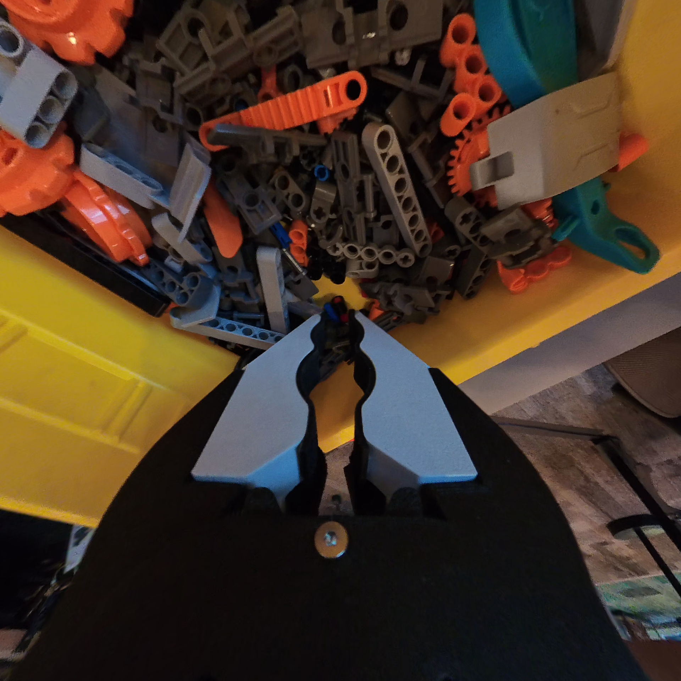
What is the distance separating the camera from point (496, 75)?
0.076 m

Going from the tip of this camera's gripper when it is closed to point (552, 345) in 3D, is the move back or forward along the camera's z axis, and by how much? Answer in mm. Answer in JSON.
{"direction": "forward", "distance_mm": 30}

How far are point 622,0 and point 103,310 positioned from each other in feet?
0.629

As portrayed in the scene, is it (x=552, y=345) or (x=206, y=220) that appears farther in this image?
(x=552, y=345)

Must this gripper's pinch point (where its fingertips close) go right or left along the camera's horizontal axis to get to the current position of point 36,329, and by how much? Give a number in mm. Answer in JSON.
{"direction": "left", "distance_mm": 113}

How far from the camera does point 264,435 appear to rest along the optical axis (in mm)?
74

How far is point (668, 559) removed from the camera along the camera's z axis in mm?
2237

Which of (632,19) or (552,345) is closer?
(632,19)

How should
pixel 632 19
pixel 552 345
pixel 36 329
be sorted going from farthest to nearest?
pixel 552 345, pixel 36 329, pixel 632 19

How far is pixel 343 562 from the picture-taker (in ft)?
0.156

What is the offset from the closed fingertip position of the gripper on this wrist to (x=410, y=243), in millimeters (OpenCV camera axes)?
(30, -26, -34)

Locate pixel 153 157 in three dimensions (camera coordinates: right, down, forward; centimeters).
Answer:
(-6.1, -6.0, 9.4)

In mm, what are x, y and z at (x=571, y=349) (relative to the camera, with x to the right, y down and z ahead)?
(150, 6, 185)

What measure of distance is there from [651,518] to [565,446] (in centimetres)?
122.8

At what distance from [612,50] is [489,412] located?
8.21 inches

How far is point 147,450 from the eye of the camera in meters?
0.116

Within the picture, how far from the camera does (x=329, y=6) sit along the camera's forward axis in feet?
0.257

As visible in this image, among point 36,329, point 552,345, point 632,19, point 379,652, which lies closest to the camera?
point 379,652

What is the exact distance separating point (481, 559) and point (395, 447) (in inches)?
1.04

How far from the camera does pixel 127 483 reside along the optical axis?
63 millimetres

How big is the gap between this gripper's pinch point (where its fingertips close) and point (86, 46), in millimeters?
121

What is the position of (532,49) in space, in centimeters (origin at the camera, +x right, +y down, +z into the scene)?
(4.7, -7.2, 7.0)

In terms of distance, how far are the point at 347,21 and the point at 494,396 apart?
221 millimetres

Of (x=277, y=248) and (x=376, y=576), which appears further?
(x=277, y=248)

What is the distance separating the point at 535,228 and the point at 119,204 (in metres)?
0.143

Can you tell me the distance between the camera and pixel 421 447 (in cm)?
7.0

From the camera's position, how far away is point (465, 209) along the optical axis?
3.57 inches
